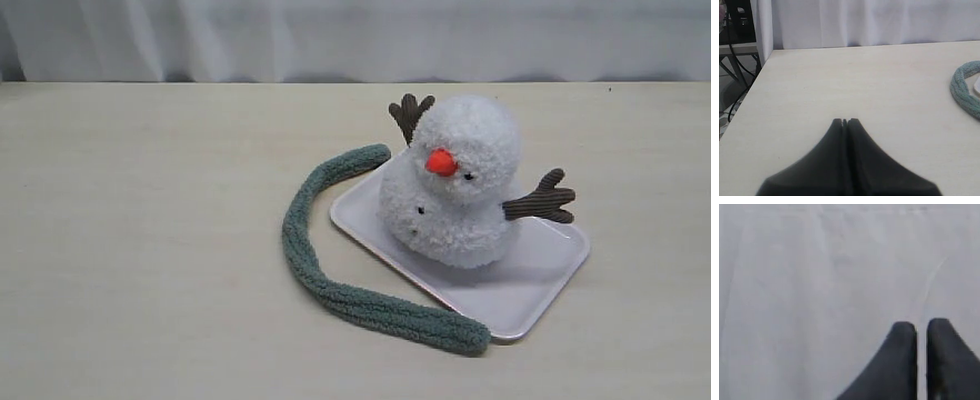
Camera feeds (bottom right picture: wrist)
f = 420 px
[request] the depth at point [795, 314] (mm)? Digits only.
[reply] 541
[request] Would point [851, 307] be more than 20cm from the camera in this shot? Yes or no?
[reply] Yes.
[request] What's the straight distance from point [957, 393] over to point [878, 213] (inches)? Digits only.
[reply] 17.7
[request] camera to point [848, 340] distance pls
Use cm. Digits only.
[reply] 48.9
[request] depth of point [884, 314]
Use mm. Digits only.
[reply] 472
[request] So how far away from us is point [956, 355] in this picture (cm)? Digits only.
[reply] 9.3
